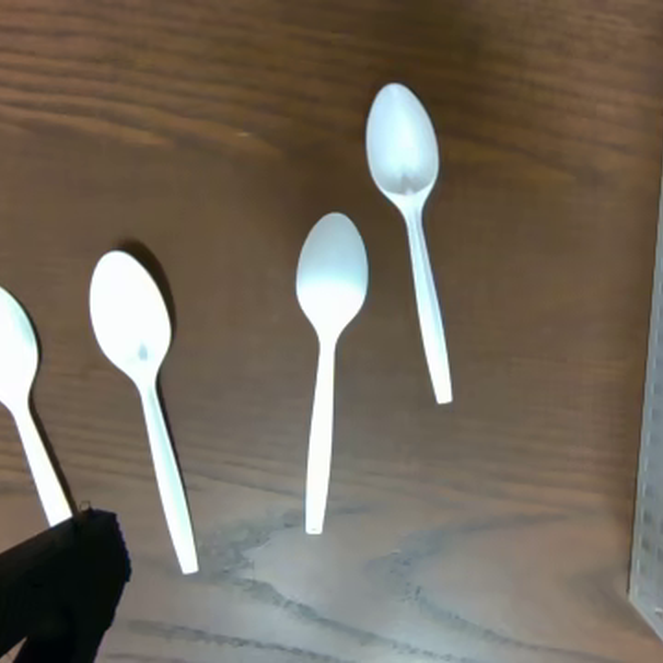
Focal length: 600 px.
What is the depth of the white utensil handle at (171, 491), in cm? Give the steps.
Real span ~ 10.0 cm
Edge pixels: (148, 385), (189, 572)
Span in pixels = sqrt((189 - 148)**2 + (572 - 385)**2) = 191 px
Depth = focal length * real span / span in pixels = 600 * 10.0 / 191 = 31.4 cm
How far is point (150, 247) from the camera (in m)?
0.32
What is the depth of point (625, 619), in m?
0.32
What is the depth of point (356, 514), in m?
0.32
